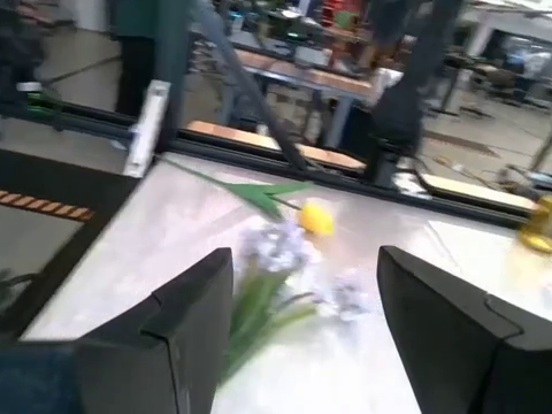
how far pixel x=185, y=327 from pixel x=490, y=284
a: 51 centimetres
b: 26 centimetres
a
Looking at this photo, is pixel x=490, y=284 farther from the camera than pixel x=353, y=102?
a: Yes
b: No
b
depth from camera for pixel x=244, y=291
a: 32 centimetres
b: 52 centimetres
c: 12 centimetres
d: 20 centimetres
a
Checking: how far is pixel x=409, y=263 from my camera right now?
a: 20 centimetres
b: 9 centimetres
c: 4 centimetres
b
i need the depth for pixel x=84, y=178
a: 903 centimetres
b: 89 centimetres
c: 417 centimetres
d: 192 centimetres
d
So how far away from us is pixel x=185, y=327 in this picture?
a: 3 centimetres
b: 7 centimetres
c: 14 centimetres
b
